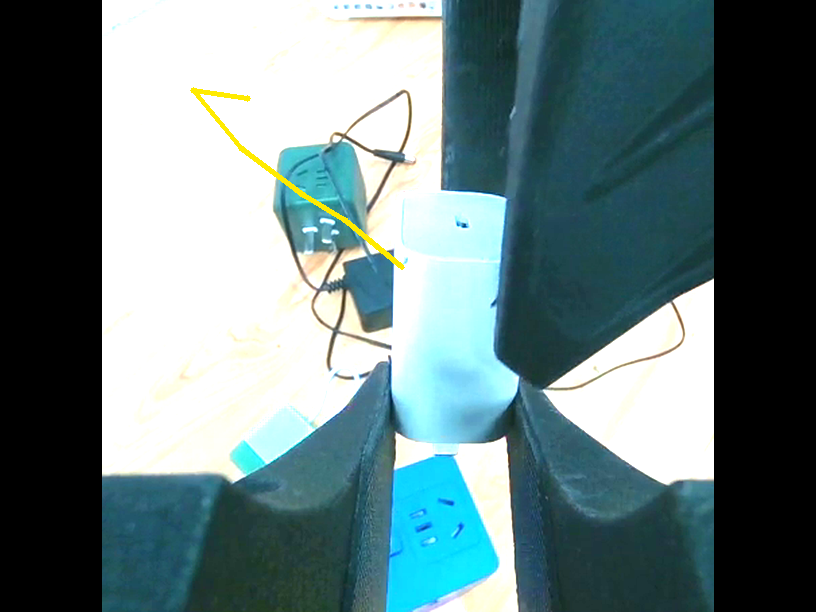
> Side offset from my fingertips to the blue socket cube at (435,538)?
left: 11 mm
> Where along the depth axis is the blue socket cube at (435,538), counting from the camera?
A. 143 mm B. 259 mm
B
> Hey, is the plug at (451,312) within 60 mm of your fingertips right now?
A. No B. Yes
B
